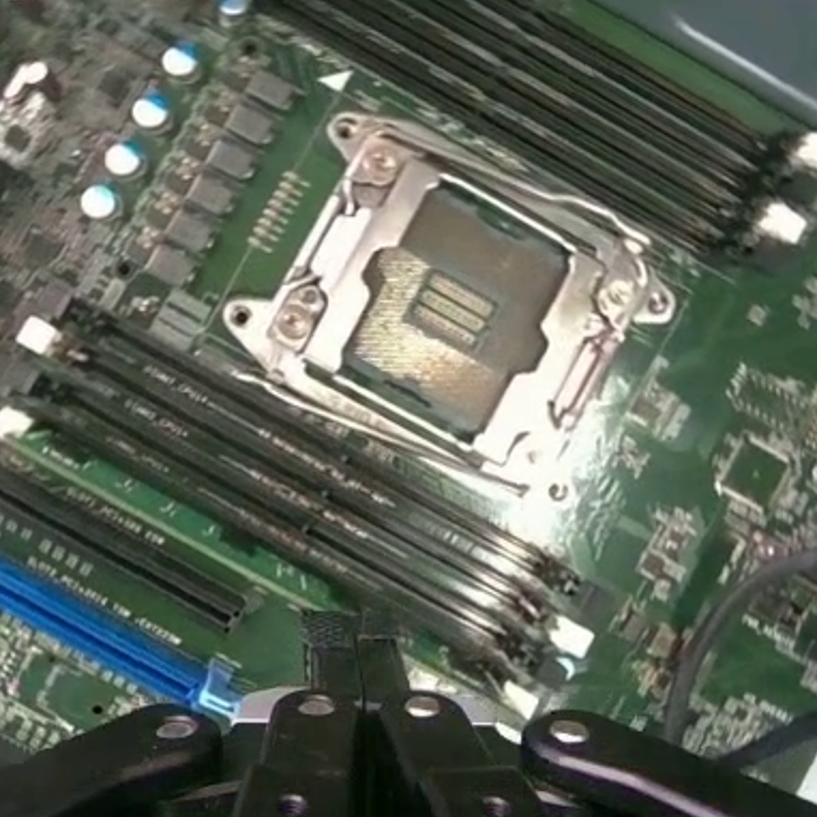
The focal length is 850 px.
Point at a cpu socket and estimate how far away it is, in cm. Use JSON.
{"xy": [455, 303], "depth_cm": 21.9}
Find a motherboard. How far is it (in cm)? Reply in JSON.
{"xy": [342, 275], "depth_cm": 21.3}
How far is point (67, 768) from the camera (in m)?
0.09
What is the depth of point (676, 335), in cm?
22.4
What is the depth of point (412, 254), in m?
0.22
